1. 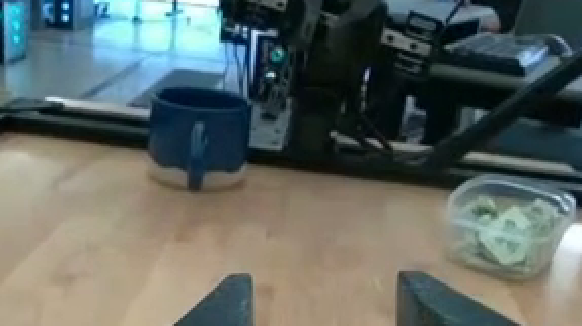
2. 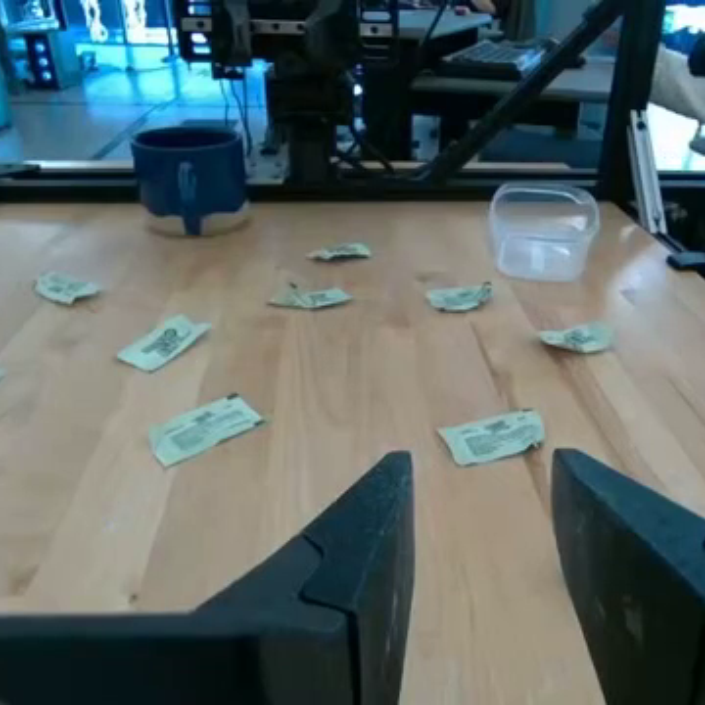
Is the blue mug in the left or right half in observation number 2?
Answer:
Left.
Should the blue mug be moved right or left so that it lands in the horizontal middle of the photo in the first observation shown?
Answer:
Right.
